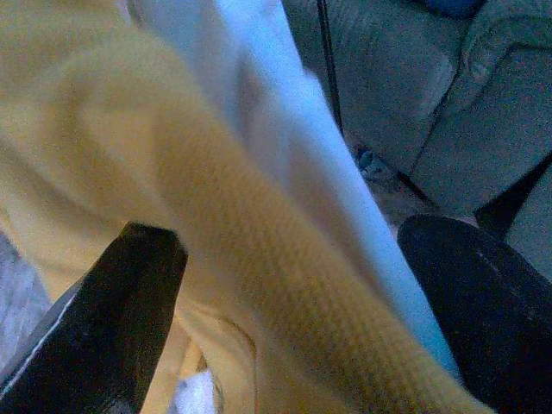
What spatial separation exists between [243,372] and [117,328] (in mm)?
74

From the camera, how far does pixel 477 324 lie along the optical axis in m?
0.067

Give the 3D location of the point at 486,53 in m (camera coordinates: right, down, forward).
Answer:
(0.345, -0.254, 0.576)

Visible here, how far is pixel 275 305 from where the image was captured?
0.058 meters

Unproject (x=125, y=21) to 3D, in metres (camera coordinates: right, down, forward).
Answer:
(-0.032, -0.039, 0.073)

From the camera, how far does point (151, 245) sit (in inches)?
2.77

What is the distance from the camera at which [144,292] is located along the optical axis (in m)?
0.068

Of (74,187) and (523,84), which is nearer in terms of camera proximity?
(74,187)

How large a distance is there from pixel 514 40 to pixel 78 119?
668 millimetres

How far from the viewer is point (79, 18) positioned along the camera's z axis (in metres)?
0.072

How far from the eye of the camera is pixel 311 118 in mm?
77

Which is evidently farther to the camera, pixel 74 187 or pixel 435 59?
pixel 435 59

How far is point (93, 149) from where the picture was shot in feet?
0.217

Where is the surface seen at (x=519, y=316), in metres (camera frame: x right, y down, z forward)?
(0.042, 0.019, 0.060)

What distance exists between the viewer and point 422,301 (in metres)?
0.071

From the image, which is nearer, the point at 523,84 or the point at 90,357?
the point at 90,357

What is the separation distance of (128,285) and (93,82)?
38 mm

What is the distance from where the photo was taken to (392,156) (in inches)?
35.60

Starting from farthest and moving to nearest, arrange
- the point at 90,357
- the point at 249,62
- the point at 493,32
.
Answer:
the point at 493,32
the point at 249,62
the point at 90,357

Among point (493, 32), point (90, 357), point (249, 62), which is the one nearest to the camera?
point (90, 357)

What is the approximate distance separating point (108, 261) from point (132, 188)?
0.048 ft

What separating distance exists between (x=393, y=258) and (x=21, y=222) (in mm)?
101
